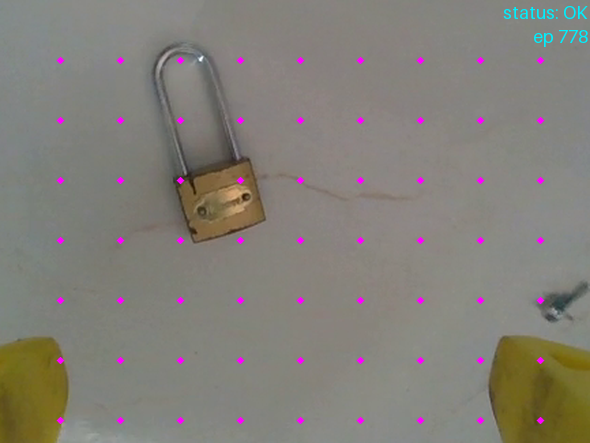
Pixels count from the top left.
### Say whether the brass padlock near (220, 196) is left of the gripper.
yes

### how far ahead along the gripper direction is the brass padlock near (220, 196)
10.6 cm along the approach axis.

